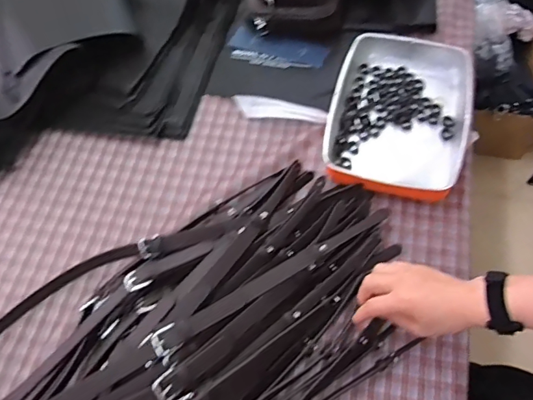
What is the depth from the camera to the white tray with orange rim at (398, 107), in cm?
70.9
